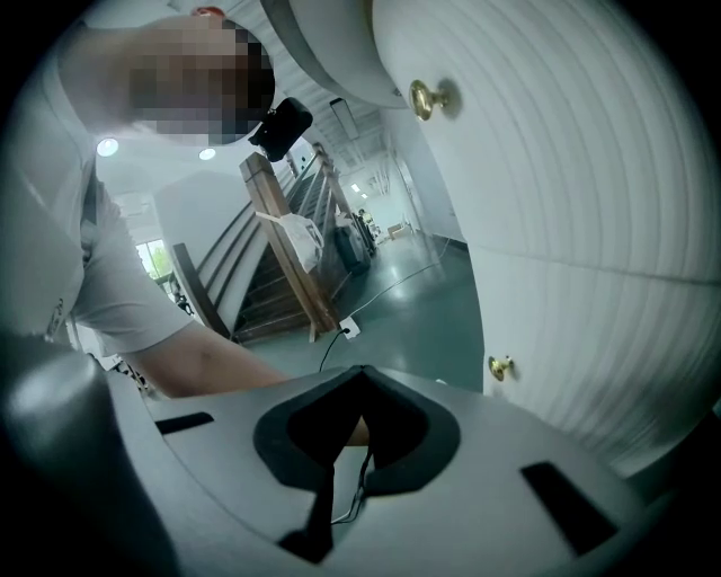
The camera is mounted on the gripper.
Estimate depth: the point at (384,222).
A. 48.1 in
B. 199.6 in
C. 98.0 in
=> B.
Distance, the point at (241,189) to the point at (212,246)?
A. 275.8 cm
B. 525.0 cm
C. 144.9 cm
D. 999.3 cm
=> C.
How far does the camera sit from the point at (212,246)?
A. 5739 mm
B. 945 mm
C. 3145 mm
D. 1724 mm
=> D.
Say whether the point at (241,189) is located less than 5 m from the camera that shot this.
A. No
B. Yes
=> B.
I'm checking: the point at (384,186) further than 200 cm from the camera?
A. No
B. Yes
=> B.
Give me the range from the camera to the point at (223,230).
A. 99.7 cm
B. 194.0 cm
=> B.
